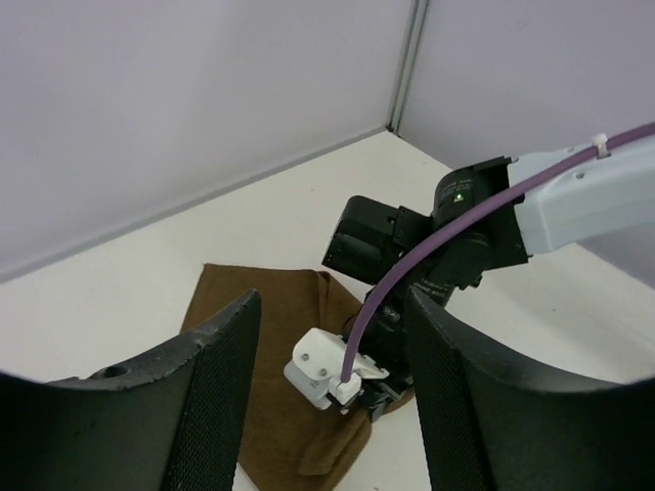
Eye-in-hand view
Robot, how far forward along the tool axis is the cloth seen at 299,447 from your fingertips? About 0.024 metres.
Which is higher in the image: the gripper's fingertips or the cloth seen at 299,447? The gripper's fingertips.
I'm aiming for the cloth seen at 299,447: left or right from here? Left.
